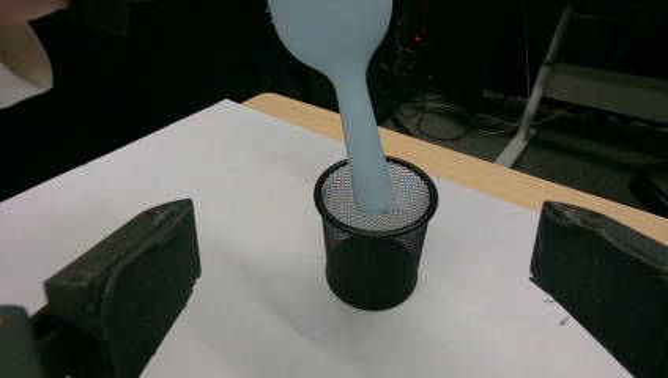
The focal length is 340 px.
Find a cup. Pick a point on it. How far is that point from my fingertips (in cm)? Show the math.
Where the fingertips would meet: at (360, 208), depth ~ 11.2 cm
Cup: at (375, 237), depth ~ 22.1 cm
Forward = object depth - fingertip depth = 22.1 - 11.2 = 10.9 cm
Right of the fingertips ~ 1.9 cm
Down from the fingertips ~ 2.5 cm
Straight-line distance = sqrt(forward**2 + right**2 + down**2) = sqrt(10.9**2 + 1.9**2 + 2.5**2) = 11.3 cm
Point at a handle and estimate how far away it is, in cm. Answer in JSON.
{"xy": [358, 118], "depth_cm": 21.8}
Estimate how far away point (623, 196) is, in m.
1.33
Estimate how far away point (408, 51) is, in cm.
192.9
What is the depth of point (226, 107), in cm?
58.4
